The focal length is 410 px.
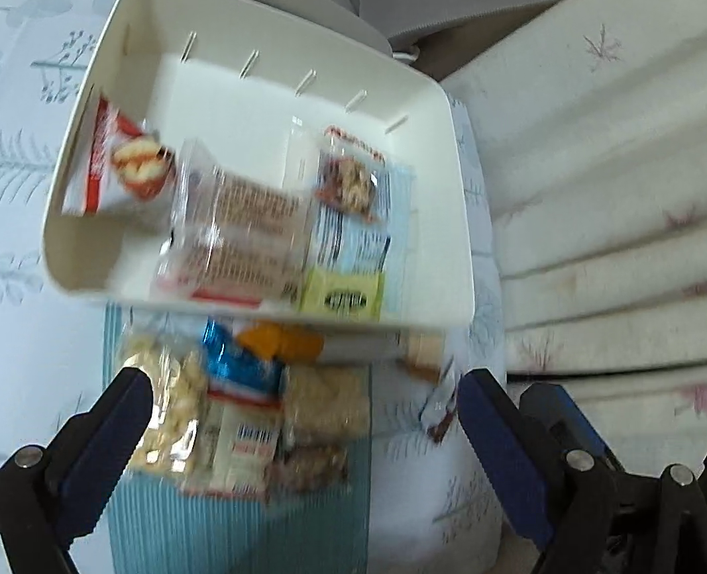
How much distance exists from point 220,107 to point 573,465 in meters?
0.355

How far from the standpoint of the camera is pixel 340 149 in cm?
32.7

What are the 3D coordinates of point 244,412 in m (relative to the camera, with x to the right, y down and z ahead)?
(-0.076, 0.091, 0.278)

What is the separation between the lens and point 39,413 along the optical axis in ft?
0.670

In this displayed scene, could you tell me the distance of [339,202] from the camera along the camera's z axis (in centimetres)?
31.1

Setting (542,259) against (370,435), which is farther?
(542,259)

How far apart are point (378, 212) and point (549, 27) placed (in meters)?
0.356

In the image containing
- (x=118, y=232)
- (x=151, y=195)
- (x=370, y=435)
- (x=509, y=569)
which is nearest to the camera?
(x=151, y=195)

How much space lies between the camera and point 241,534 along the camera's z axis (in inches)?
10.70

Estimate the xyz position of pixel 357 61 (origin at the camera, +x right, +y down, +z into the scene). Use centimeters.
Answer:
(0.9, -20.5, 33.4)

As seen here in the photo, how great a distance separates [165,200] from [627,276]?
17.03 inches

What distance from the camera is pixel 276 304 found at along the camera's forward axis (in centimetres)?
28.1

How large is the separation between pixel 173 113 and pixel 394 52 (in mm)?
423

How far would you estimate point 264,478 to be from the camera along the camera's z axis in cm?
27.5

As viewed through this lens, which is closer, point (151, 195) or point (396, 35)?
point (151, 195)

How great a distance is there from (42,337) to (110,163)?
0.129m

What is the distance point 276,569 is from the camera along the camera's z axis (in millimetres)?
281

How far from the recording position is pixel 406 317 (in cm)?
37.7

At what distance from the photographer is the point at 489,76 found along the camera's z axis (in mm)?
505

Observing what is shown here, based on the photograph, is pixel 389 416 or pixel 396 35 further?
pixel 396 35

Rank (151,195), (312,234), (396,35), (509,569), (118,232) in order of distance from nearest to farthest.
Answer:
(151,195) → (118,232) → (312,234) → (509,569) → (396,35)

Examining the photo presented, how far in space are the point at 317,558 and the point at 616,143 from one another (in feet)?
1.796

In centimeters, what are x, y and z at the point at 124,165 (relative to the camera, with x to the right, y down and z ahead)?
(-13.2, -7.0, 20.3)
